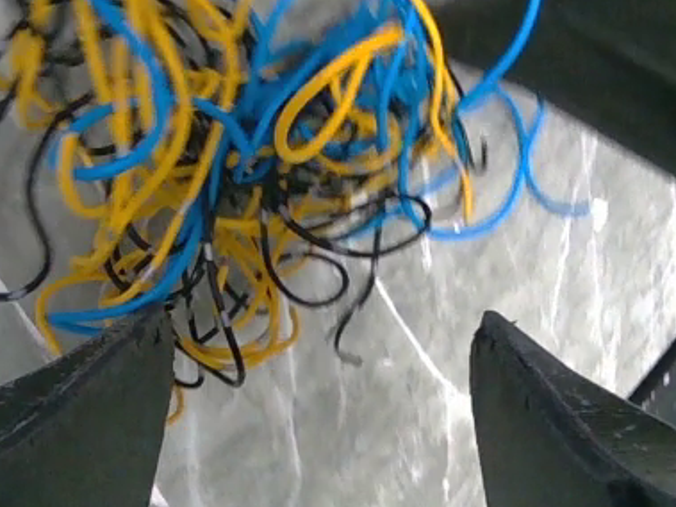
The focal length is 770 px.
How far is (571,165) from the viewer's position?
0.259m

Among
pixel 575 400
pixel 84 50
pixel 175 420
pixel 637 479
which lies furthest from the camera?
pixel 175 420

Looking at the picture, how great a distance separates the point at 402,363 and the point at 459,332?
0.023 meters

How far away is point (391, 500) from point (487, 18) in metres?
0.140

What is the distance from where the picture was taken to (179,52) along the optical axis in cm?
16.5

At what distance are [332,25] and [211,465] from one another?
0.115 m

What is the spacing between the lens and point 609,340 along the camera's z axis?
0.925 ft

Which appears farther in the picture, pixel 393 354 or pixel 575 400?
pixel 393 354

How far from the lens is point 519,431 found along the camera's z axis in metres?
0.102

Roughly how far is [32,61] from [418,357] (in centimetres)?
13.2

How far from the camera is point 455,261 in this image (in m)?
0.233

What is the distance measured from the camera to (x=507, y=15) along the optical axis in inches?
6.52

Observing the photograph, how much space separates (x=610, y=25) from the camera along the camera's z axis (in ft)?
0.518

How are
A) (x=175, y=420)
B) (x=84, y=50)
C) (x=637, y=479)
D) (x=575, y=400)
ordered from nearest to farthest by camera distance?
(x=637, y=479) < (x=575, y=400) < (x=84, y=50) < (x=175, y=420)

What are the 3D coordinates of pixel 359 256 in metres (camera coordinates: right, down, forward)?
(0.006, 0.001, 0.208)

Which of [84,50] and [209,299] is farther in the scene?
[209,299]

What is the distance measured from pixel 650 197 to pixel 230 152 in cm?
18.5

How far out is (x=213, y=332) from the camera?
18.8 cm

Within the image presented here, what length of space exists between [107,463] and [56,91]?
0.085 meters

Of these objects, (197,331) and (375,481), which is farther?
(375,481)

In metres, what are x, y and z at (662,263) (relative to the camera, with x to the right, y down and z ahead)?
(0.127, 0.004, 0.297)

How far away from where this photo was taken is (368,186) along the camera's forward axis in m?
0.191

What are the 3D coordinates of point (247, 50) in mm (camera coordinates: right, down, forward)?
(-21, -46, 175)
